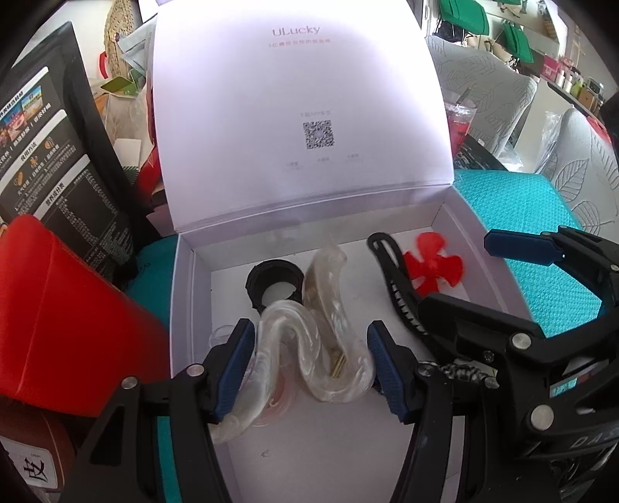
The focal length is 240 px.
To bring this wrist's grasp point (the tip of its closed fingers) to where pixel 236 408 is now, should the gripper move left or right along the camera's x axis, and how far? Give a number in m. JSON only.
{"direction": "left", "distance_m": 0.030}

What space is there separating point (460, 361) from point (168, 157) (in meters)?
0.24

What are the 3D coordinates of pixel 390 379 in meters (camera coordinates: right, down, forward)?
(0.031, 0.044, 0.078)

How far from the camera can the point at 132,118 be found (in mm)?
148

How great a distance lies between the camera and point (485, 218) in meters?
0.21

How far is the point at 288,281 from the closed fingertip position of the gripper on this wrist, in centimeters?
4.4

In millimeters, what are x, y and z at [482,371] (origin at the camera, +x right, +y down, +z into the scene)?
(113, 71, 111)

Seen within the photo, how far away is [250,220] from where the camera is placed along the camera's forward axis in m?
0.16

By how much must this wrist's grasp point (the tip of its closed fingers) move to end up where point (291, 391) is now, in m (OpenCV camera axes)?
(-0.010, 0.049, 0.006)

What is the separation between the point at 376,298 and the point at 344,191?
0.270ft

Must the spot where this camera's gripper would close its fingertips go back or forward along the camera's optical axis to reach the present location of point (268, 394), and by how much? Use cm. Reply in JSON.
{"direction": "back", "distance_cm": 4.2}

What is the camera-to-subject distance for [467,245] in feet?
0.53

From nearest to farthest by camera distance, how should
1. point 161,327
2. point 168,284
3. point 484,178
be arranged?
point 161,327 < point 168,284 < point 484,178

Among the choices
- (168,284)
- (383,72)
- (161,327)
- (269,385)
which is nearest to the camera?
(269,385)

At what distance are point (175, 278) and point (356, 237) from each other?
14.1 centimetres

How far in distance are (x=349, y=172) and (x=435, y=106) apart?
0.10 metres

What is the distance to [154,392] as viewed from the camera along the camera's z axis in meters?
0.06

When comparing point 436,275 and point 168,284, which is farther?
point 168,284

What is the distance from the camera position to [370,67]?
0.12 metres

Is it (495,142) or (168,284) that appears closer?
(168,284)

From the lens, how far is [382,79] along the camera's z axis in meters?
0.13

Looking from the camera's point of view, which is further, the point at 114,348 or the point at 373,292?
the point at 373,292

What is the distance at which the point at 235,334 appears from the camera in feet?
0.32

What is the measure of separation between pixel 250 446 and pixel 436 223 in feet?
0.77

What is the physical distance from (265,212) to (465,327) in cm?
13.2

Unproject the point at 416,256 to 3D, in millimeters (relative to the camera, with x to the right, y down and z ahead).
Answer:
(93, -5, 189)

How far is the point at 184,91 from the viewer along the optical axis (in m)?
0.12
